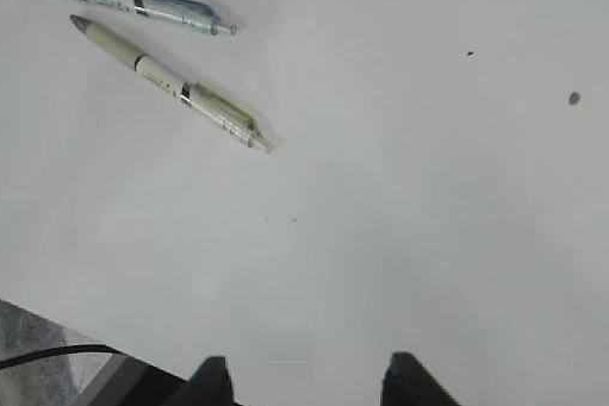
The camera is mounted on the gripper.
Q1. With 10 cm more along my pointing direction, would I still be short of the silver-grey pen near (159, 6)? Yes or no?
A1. Yes.

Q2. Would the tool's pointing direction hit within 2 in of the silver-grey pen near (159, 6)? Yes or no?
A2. No.

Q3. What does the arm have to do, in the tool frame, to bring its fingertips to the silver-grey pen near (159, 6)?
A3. 7.9 cm to the left, 6.0 cm up, 27.5 cm forward.

